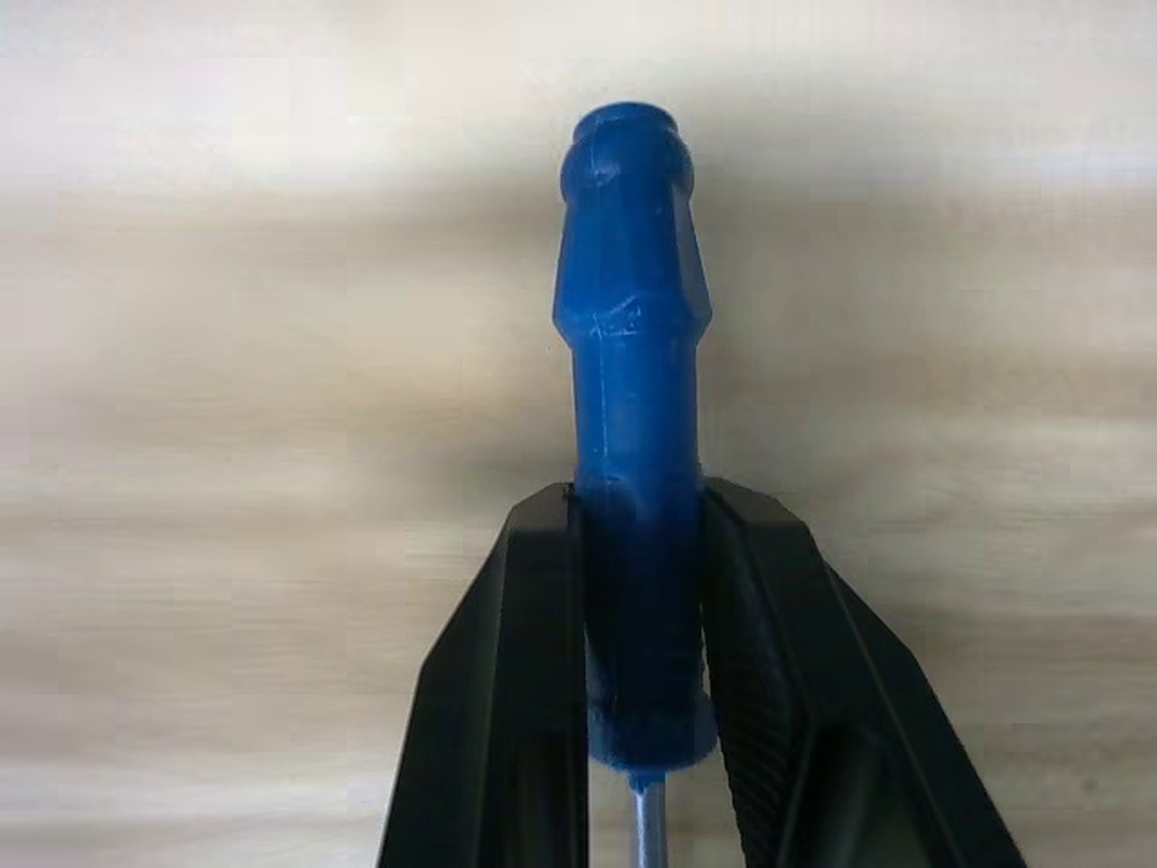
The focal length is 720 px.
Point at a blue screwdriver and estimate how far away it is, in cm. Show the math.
Pixel: (630, 451)
Endpoints: (630, 103), (636, 790)
Size in pixels = √((636 - 630)² + (790 - 103)²) = 687 px
Actual size ≈ 8.8 cm
Distance = focal length · actual size / size in pixels = 720 · 8.8 / 687 = 9.2 cm
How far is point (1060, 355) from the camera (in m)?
0.113
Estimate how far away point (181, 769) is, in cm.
11.4
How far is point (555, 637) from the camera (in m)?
0.065
